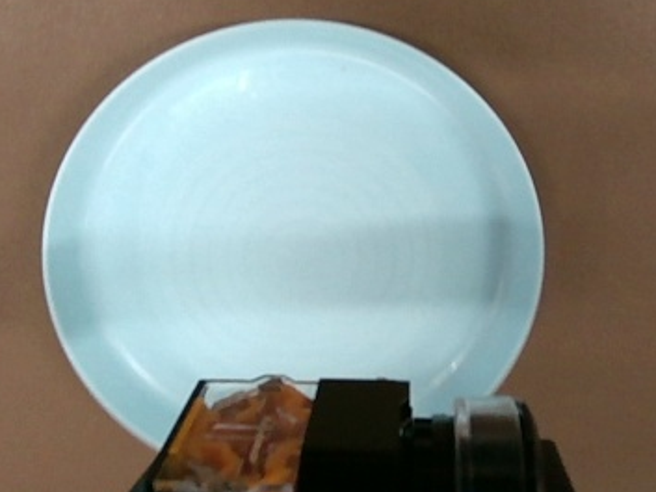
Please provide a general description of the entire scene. A round, pale blue plate with nothing on it rests on a plain brown surface, and a soft shadow falls across it. At the bottom edge of the image, a black device with a clear section revealing orange and brown material and a silver cylindrical part partly covers the plate.
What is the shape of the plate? The plate is round.
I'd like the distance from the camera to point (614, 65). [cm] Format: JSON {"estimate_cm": 26.9}
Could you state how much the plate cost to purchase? The price of the plate cannot be determined from the photo.
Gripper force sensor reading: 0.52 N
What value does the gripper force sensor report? 0.52 N
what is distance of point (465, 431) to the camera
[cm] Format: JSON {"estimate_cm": 12.9}
